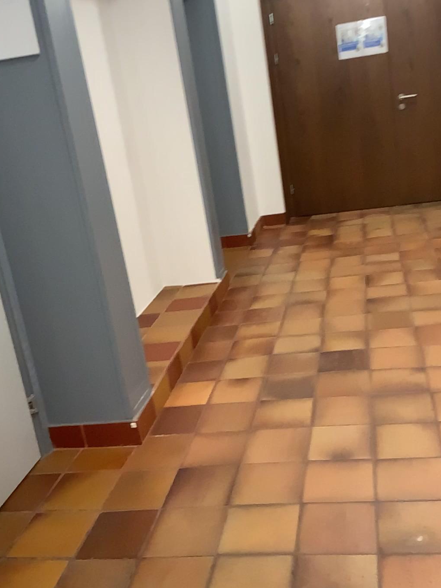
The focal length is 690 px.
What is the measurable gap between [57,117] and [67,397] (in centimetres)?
116

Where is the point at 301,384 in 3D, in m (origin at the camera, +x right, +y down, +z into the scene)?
(0.38, 0.42, 3.20)

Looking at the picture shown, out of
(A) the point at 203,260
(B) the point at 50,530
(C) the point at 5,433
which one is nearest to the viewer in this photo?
(B) the point at 50,530

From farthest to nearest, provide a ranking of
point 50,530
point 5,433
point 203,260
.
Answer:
point 203,260 → point 5,433 → point 50,530

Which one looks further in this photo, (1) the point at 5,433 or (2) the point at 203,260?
(2) the point at 203,260

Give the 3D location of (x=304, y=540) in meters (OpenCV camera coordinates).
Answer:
(0.26, 0.76, 2.16)

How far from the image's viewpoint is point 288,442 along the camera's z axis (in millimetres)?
2730

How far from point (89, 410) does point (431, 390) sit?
1456 mm

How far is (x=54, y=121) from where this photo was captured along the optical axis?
2558 millimetres

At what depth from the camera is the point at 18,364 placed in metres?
2.78

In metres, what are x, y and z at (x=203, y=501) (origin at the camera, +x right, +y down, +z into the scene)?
(-0.06, 0.73, 2.44)

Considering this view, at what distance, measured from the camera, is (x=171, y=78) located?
13.9ft

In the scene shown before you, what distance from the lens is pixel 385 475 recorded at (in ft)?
7.89

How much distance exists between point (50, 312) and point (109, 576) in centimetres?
109

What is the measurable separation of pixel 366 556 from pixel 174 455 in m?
0.98

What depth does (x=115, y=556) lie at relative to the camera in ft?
7.33

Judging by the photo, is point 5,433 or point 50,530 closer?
point 50,530

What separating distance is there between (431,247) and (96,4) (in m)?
2.78

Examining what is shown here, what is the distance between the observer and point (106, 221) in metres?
2.78

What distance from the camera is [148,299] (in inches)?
177

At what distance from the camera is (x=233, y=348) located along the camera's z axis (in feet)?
12.2

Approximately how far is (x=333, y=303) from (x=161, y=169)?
1.41 m
